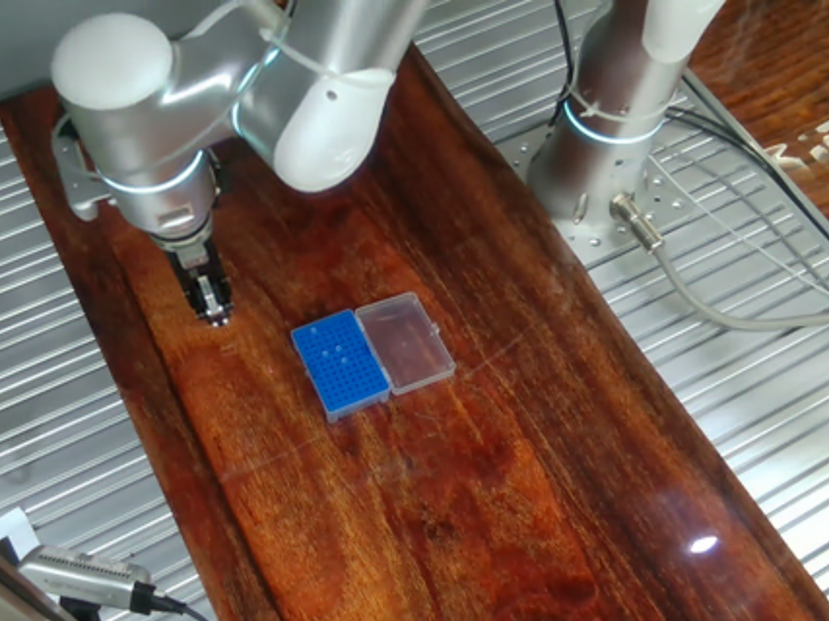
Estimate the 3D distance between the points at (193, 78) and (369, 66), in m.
0.14
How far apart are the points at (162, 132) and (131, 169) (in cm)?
4.9
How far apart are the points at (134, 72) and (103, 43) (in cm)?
2.9
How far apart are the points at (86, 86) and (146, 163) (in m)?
0.10
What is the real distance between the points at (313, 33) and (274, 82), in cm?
5.4
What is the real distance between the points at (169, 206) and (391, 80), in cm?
24.4
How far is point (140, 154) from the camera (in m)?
0.75
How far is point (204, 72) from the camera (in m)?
0.72
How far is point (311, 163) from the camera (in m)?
0.72
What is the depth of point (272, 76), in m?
0.71
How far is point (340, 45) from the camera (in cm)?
67.4
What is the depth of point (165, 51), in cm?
70.0
